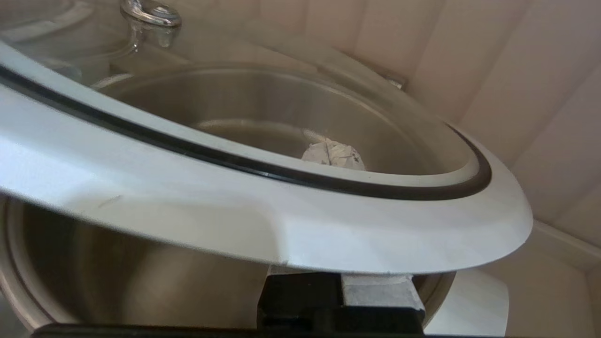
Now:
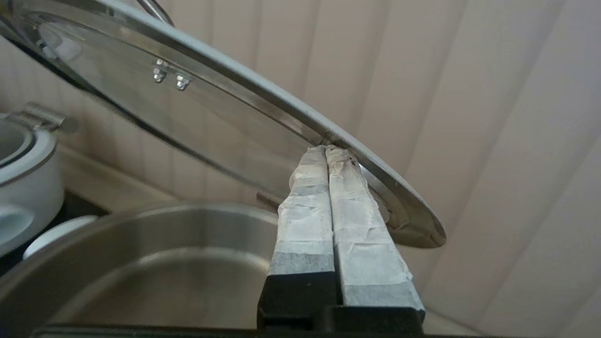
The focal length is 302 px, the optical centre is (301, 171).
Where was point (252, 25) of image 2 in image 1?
out of view
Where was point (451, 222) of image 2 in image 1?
[565, 99]
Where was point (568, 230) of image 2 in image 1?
out of view
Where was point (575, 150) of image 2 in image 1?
out of view
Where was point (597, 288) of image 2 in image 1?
out of view
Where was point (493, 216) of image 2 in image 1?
out of view
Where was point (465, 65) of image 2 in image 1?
out of view
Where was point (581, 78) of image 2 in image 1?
out of view
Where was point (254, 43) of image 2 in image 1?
out of view
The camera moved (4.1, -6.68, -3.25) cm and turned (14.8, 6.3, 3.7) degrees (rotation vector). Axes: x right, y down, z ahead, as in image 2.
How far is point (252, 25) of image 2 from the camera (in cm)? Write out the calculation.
In image 1: out of view, so can't triangulate
Depth by eye ≈ 36.7 cm
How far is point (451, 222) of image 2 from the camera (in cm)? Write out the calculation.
In image 1: (565, 99)
Lens distortion: too large to triangulate
Depth by eye ≈ 35.4 cm
